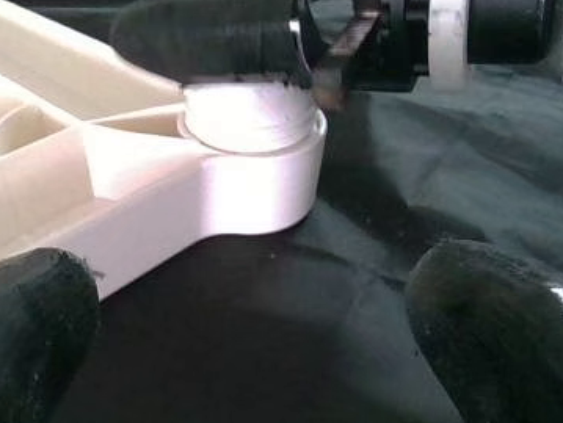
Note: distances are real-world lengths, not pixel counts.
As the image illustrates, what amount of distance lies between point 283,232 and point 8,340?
0.183m

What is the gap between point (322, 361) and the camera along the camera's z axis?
0.646 ft

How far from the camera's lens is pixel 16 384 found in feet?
0.216

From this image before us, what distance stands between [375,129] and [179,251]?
0.407 ft

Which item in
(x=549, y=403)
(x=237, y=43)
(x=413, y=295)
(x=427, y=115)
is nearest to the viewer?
(x=549, y=403)

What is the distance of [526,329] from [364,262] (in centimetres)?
15.9

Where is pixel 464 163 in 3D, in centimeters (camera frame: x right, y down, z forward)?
(7.9, -2.0, 29.1)

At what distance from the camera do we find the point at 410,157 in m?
0.293

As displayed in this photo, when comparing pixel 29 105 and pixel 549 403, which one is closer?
pixel 549 403

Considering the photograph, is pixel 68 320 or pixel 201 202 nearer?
pixel 68 320

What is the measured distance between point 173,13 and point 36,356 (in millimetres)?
138

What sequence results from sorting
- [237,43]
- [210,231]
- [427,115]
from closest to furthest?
[237,43], [210,231], [427,115]

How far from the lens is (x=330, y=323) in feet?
0.689

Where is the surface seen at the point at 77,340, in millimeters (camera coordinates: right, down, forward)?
(-29, 19, 89)

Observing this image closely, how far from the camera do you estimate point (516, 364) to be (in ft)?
0.250

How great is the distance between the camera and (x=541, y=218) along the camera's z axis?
260 mm

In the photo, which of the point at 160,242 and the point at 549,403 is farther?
the point at 160,242

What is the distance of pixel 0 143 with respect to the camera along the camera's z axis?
212 mm

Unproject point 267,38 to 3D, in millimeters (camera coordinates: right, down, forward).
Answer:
(-4, -48, 179)

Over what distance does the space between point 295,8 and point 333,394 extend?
0.358ft

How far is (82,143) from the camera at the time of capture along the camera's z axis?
0.702 feet

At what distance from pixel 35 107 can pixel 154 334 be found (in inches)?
3.73

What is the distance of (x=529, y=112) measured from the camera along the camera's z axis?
0.329 metres
